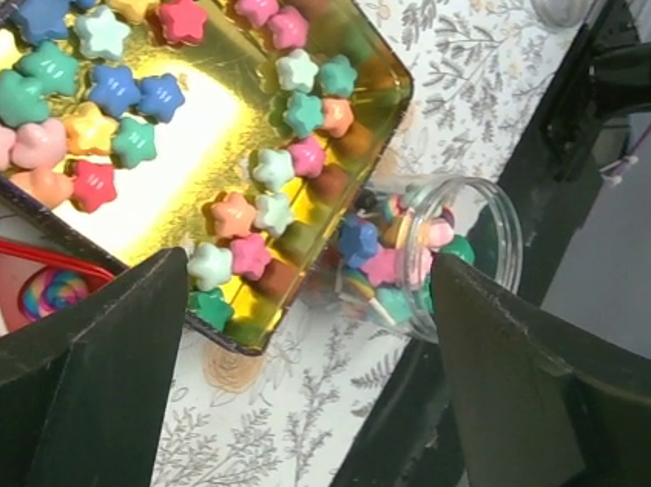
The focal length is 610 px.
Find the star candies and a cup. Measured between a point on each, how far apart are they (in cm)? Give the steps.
Star candies: pixel (185, 20), depth ≈ 28.1 cm
Cup: pixel (412, 256), depth ≈ 29.1 cm
Offset in the image plane ≈ 15.4 cm
Depth offset = 29.1 - 28.1 = 1.0 cm
Straight-line distance = √(offset in the image plane² + depth offset²) = √(15.4² + 1.0²) = 15.4 cm
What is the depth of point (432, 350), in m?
0.43
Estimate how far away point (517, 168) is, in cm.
49.2
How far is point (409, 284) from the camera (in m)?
0.29
